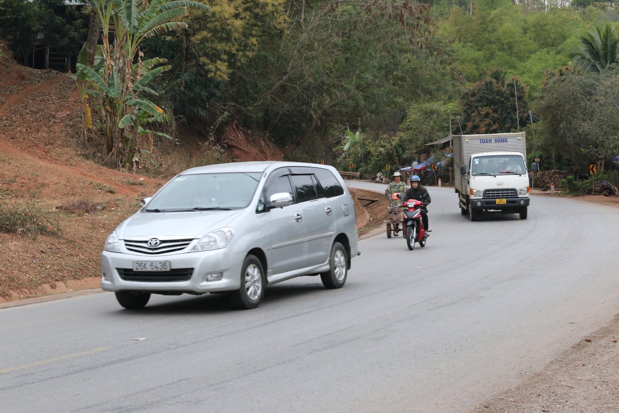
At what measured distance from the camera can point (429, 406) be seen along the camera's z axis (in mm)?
5023

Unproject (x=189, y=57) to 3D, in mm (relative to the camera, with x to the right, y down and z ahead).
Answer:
(-5749, -7118, 33531)

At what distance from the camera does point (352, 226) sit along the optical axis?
11664 millimetres

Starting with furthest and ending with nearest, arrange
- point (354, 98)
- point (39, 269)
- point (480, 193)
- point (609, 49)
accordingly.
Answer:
point (609, 49) > point (354, 98) > point (480, 193) > point (39, 269)

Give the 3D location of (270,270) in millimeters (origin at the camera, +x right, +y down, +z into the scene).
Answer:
(-521, 852, 9297)

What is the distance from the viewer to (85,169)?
78.6 ft

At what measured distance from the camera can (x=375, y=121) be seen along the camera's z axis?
4862 centimetres

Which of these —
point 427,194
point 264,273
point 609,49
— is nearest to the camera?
point 264,273

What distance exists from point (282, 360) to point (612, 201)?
1208 inches

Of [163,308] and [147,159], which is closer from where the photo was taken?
[163,308]

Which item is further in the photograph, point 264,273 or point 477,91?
point 477,91

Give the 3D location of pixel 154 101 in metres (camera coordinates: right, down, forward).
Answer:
(-6.99, -4.72, 31.72)

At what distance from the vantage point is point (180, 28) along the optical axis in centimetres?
2995

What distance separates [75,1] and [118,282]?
37893 millimetres

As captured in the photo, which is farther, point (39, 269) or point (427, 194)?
point (427, 194)

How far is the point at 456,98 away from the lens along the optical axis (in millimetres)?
61281

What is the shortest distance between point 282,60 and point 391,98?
7.28 m

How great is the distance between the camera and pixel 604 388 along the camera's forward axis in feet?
17.9

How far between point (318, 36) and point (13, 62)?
1692cm

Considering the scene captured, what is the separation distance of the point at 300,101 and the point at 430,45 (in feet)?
26.1

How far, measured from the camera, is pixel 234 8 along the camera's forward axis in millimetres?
32375

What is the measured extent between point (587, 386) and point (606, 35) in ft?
167

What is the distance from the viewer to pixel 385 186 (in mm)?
60031
